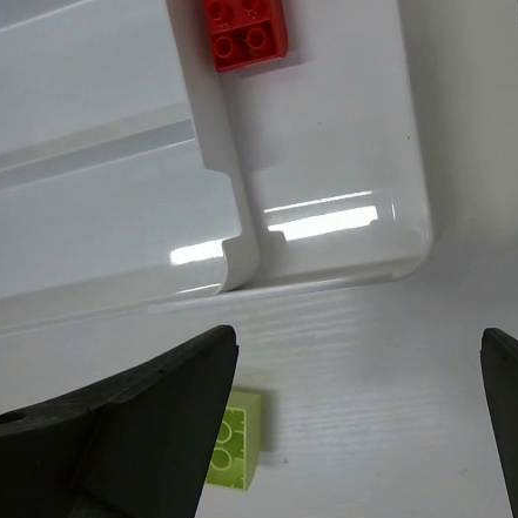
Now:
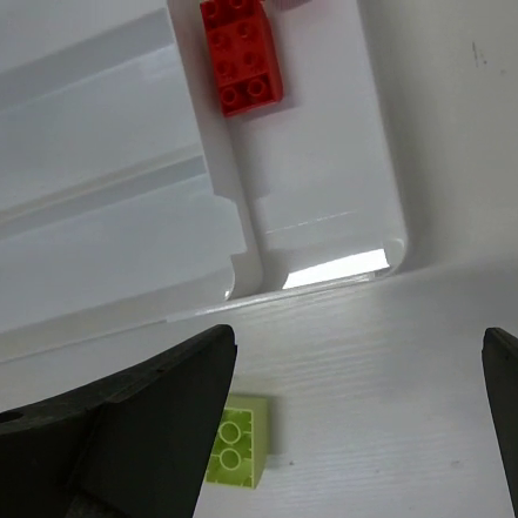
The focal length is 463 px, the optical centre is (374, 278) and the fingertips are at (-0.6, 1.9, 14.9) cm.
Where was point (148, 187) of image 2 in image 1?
[127, 151]
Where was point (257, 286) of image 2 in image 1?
[253, 271]
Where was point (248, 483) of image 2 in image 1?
[239, 484]
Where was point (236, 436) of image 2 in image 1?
[227, 435]
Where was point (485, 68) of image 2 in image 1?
out of view
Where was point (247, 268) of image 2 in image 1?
[241, 254]
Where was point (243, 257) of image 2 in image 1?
[237, 242]
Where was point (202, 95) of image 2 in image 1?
[191, 46]
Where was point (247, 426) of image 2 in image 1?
[239, 426]
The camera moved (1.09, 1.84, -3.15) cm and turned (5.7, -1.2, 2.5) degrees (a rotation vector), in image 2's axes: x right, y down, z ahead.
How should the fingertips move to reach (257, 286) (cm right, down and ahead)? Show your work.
Match in image 1: (253, 271)
Lens distortion: small
Corrected for the turn = (253, 271) rotated by (-5.7, 1.2, -2.5) degrees = (264, 322)
Parallax in y = 322 - 286 = 36 px
Pixels from centre = 322 - 278 = 44 px
Depth = (focal length * move down - pixels from centre * move ahead) / parallax = (463 * 1.84 - 44 * (-3.15)) / 36 = (851.92 - (-138.6)) / 36 = 990.52 / 36 = 27.5 cm
Right of the camera = (x - centre x) * depth / focal length = (257 - 374) * 27.5 / 463 = -6.9 cm
Down from the camera = (y - centre y) * depth / focal length = (286 - 278) * 27.5 / 463 = 0.5 cm
Offset = (right, down, depth) - fingertips = (-6.9, 0.5, 27.5) - (-0.6, 1.9, 14.9) = (-6.3, -1.4, 12.6) cm
Would closing now pinch that exact spot? no
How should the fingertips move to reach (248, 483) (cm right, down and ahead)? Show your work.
Match in image 1: (239, 484)
Lens distortion: small
Corrected for the turn = (239, 484) rotated by (-5.7, 1.2, -2.5) degrees = (253, 546)
Parallax in y = 546 - 483 = 63 px
Pixels from centre = 546 - 278 = 268 px
Depth = (focal length * move down - pixels from centre * move ahead) / parallax = (463 * 1.84 - 268 * (-3.15)) / 63 = (851.92 - (-844.2)) / 63 = 1696.12 / 63 = 26.9 cm
Right of the camera ≈ -7.4 cm
Down from the camera ≈ 12.1 cm
Offset = (right, down, depth) - fingertips = (-7.4, 12.1, 26.9) - (-0.6, 1.9, 14.9) = (-6.8, 10.2, 12.0) cm
Would closing now pinch that exact spot? no
